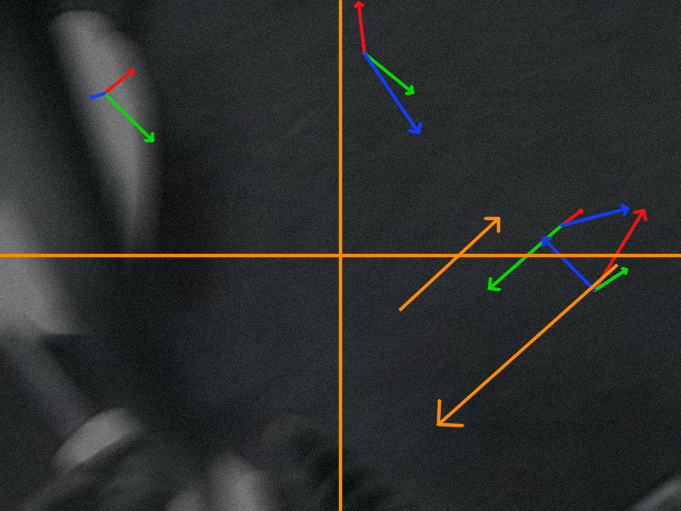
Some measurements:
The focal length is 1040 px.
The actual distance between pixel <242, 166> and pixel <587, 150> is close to 0.064 meters.
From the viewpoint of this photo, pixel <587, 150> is 0.197 meters away.
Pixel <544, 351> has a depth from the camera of 0.189 meters.
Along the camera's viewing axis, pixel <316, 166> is 0.197 meters out.
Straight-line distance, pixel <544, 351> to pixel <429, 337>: 0.021 meters.
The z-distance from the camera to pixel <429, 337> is 0.190 meters.
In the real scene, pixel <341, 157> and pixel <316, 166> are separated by 0.005 meters, point to point.
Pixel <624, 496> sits 0.184 meters from the camera.
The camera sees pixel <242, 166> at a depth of 0.197 meters.
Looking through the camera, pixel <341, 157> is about 0.197 meters away.
